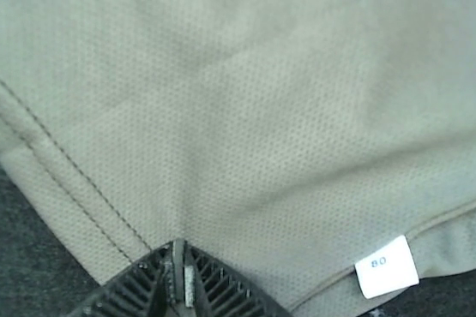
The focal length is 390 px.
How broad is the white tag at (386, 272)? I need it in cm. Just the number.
2.2
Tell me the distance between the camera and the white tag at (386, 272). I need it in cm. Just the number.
15.2
